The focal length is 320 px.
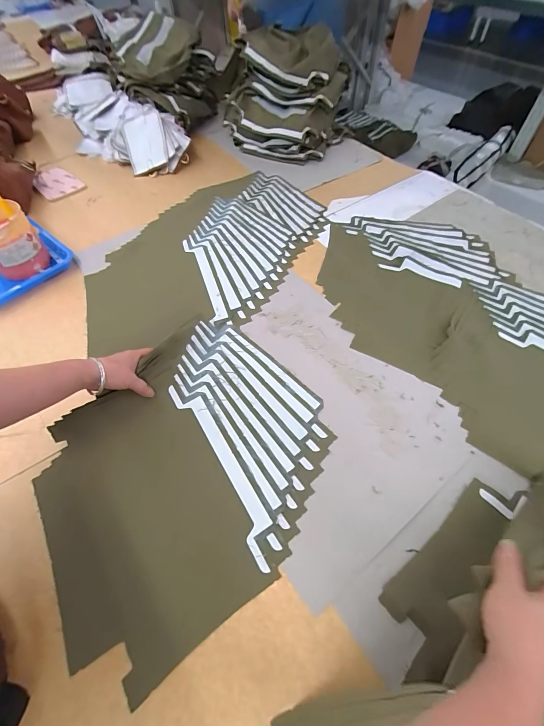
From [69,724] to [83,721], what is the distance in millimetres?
14

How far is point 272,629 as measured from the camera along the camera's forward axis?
384 mm

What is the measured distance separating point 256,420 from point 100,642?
0.333 m

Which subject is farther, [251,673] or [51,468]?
[51,468]

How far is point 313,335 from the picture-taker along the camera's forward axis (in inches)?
24.48

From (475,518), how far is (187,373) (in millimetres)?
487

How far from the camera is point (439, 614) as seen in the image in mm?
379

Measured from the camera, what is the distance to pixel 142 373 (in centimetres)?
54.6

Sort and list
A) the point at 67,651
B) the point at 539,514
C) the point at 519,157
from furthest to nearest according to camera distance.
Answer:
the point at 519,157 → the point at 67,651 → the point at 539,514

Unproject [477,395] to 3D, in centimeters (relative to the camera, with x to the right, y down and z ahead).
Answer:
(34.5, 5.5, 53.3)

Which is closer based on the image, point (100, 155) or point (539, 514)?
point (539, 514)

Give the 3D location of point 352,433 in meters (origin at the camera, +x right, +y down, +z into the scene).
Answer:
(0.130, 0.114, 0.513)

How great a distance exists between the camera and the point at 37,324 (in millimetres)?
655

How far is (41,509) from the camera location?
1.518ft

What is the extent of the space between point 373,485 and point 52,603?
44.6 cm

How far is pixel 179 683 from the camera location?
35.8cm

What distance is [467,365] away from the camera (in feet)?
1.850

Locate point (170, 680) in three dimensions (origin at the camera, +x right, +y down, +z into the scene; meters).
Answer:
(-0.115, 0.359, 0.359)

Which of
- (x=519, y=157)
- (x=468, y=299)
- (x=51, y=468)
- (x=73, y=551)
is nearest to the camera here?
(x=73, y=551)

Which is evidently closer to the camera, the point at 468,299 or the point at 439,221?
the point at 468,299

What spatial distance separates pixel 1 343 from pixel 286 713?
74.5 cm

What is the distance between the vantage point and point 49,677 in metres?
0.359

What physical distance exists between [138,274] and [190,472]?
0.480 metres
